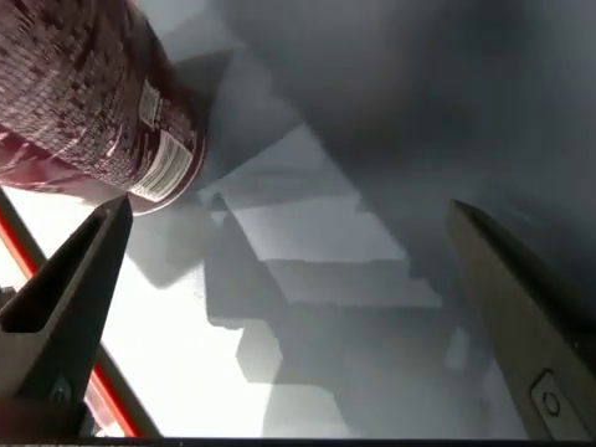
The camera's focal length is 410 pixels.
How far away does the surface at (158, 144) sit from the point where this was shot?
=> ~13.9 cm
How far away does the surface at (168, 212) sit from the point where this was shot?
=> ~19.2 cm
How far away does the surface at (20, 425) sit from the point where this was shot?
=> ~5.6 cm
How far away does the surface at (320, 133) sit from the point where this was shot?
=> ~20.1 cm
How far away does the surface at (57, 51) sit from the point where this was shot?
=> ~7.6 cm
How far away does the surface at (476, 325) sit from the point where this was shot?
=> ~18.8 cm
